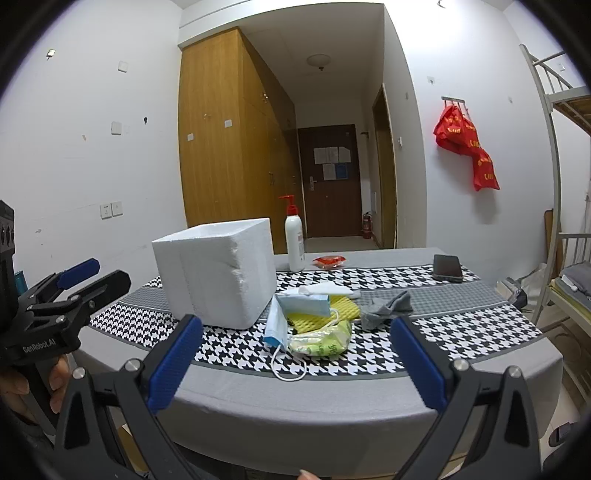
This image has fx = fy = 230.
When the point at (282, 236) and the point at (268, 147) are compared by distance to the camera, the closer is the point at (268, 147).
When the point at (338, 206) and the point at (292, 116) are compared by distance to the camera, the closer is the point at (292, 116).
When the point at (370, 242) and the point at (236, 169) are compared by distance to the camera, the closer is the point at (236, 169).
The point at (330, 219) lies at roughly 408 cm from the camera.
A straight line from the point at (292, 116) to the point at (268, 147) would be 172 cm long.
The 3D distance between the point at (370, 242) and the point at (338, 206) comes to 88 cm.
